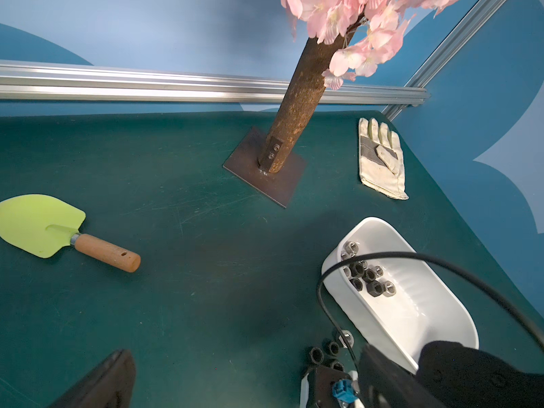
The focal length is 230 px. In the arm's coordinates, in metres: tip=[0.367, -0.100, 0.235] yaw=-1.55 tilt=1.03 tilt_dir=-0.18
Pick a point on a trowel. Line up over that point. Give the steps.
Trowel: at (39, 226)
Where the gripper would land: (190, 358)
Gap right in the image ≈ -0.202 m
Gap up in the image ≈ 0.135 m
Image right, in the arm's axes = (cos(yaw), sin(yaw)) = (cos(-1.55), sin(-1.55)) = (0.021, -1.000)
Image up, in the arm's axes = (-sin(yaw), cos(yaw)) = (1.000, 0.021)
Move = gap right × image right + gap up × image up = -0.202 × (0.021, -1.000) + 0.135 × (1.000, 0.021) = (0.131, 0.205) m
New position = tip + move = (0.367, -0.100) + (0.131, 0.205) = (0.498, 0.105) m
Distance to move = √(0.131² + 0.205²) = 0.243 m
Lined up already (within 0.02 m)? 0.243 ≥ 0.02, so no
